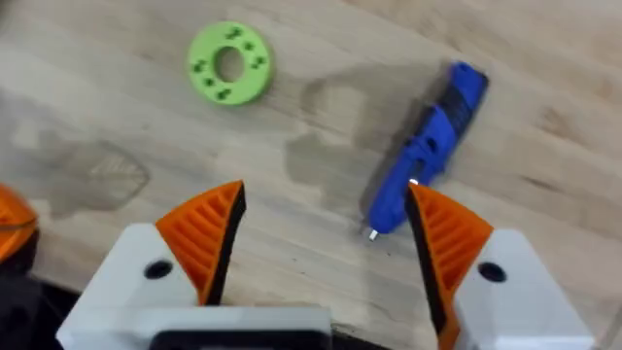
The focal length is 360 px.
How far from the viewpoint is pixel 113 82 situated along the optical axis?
0.41 metres

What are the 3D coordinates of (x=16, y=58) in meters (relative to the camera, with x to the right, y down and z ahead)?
(-0.339, -0.126, 0.402)

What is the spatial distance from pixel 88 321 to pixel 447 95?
1.190ft

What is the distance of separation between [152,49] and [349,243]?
32.6 centimetres

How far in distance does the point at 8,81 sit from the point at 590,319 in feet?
2.57

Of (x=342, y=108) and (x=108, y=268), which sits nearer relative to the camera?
(x=108, y=268)

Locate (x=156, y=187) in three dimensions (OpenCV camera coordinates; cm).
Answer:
(-19.4, 2.1, 43.7)

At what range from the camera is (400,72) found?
0.40 m

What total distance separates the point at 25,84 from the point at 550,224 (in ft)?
2.12

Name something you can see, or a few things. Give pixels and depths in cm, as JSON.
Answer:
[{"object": "screwdriver", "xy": [426, 159], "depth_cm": 38.1}]

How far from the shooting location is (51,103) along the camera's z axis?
1.357 ft

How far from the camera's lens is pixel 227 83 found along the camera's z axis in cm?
39.8

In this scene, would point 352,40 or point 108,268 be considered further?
point 352,40

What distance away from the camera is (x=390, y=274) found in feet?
1.51

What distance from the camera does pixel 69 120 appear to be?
0.42 metres

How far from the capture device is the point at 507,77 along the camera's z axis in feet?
1.30

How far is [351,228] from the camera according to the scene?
44.6 cm

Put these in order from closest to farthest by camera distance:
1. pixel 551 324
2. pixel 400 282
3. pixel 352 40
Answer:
1. pixel 551 324
2. pixel 352 40
3. pixel 400 282
